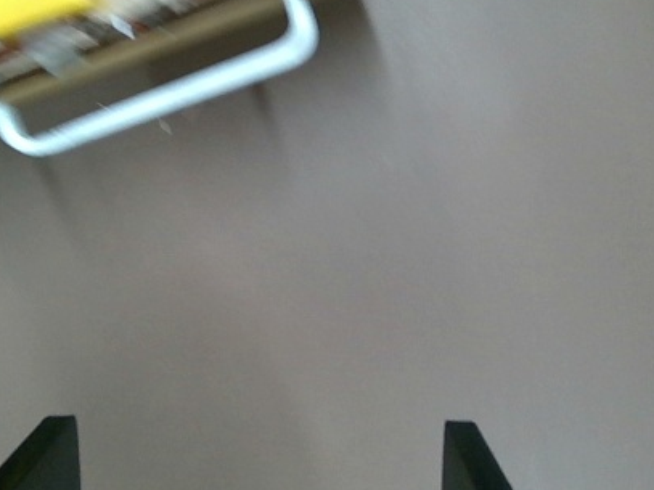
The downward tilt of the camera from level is 83 degrees.
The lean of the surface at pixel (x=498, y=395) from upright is 90 degrees.
